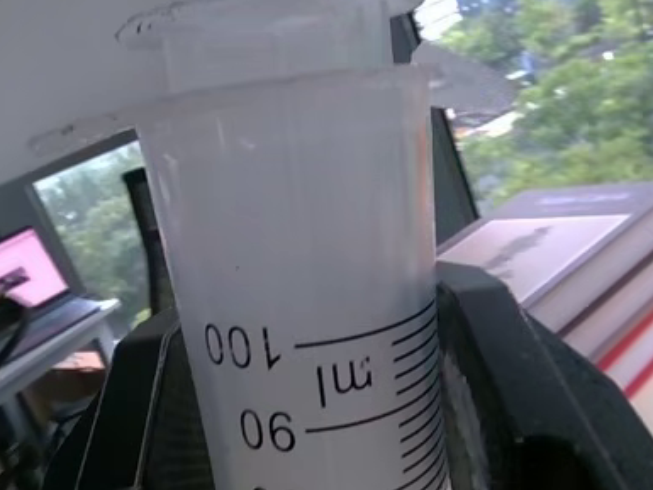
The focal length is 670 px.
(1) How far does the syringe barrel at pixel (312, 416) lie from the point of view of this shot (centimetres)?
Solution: Roughly 7.7 cm
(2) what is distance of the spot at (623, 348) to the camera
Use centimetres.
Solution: Roughly 54.3 cm
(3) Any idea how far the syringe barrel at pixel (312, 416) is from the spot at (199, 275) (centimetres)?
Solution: Roughly 2.1 cm
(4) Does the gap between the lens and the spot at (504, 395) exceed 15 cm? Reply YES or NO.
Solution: NO
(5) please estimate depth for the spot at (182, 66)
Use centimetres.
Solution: Roughly 7.6 cm
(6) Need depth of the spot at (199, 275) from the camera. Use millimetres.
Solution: Roughly 77 mm
